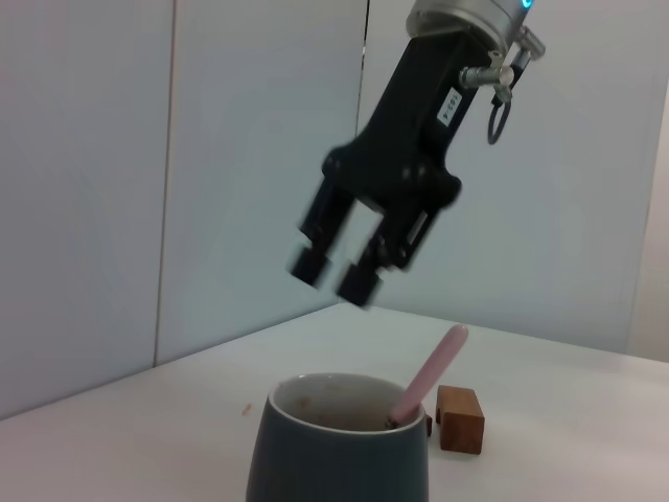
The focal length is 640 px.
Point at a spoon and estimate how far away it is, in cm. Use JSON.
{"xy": [429, 374], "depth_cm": 33.5}
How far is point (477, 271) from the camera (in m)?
0.875
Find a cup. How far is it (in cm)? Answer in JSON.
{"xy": [341, 452], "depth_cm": 27.9}
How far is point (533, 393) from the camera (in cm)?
61.3
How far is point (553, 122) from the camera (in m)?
0.821
